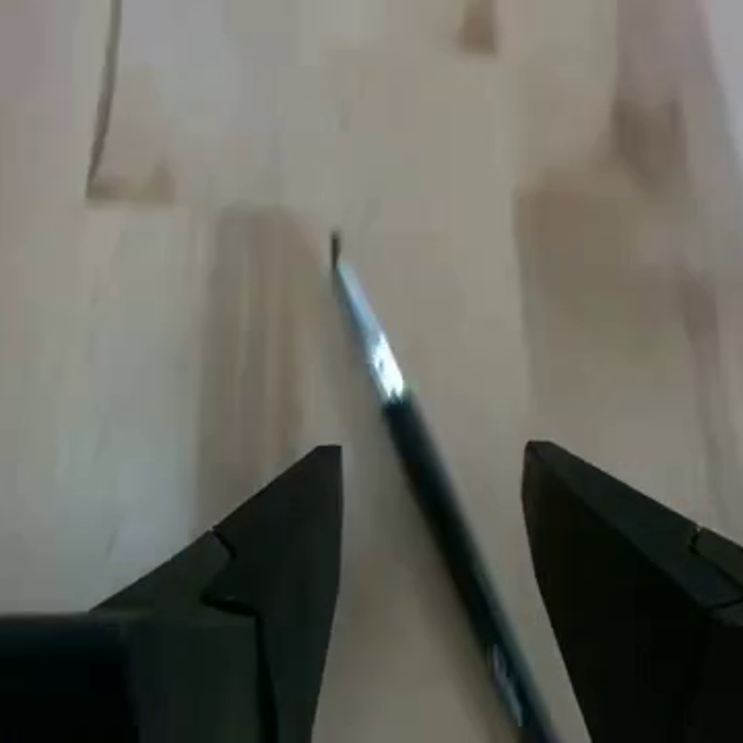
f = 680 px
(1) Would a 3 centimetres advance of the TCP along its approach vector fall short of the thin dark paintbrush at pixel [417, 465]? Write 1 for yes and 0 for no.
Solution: 0
